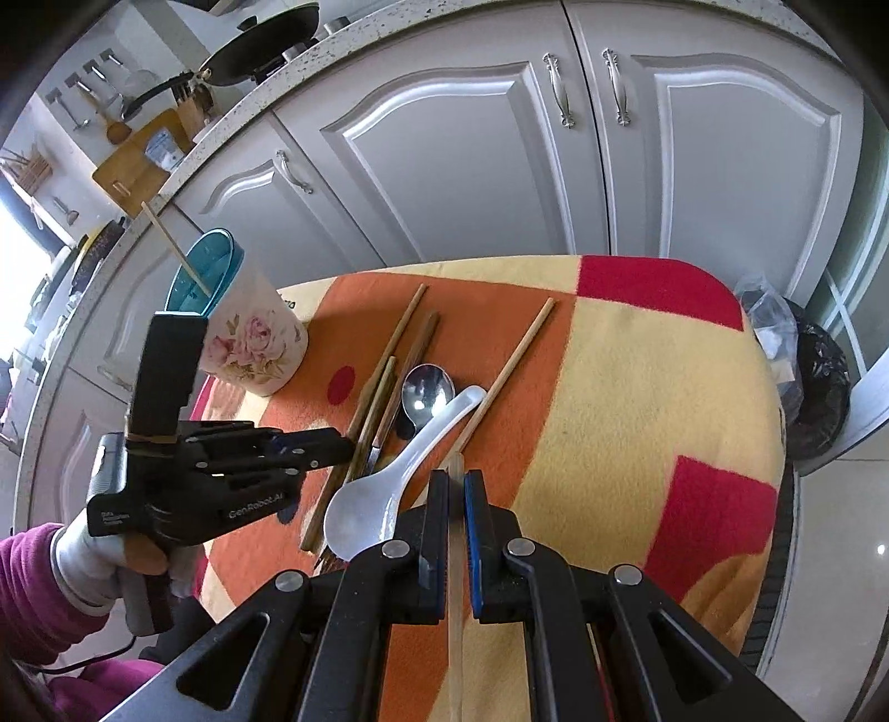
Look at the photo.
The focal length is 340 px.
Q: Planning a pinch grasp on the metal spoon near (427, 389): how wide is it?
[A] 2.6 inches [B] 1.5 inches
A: B
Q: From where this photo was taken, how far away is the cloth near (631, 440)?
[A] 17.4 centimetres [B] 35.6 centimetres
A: A
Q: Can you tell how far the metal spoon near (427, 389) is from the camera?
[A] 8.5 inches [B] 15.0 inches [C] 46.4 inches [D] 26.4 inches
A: A
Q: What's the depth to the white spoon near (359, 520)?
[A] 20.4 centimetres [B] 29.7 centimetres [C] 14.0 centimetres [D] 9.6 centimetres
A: A
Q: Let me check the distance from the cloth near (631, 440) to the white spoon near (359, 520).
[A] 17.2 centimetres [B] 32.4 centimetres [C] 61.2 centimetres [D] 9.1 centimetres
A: A
